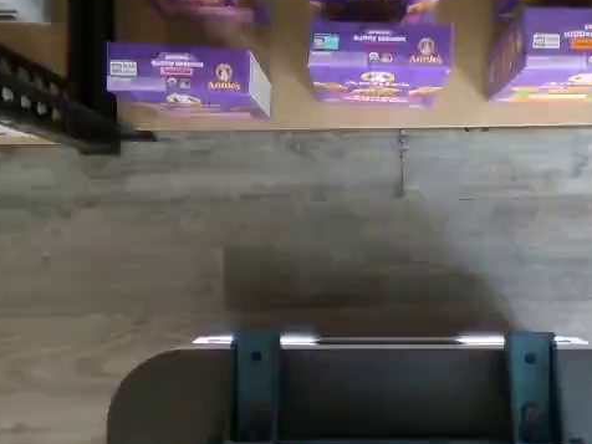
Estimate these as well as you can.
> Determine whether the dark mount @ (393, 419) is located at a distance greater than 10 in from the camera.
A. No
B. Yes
B. Yes
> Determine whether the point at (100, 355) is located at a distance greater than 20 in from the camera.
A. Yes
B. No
A. Yes
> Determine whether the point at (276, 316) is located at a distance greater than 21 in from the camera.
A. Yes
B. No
A. Yes
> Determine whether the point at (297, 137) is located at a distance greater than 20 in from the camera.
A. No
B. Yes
B. Yes
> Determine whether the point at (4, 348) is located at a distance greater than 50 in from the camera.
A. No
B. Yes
A. No
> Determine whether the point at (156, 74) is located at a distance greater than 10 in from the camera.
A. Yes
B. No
A. Yes
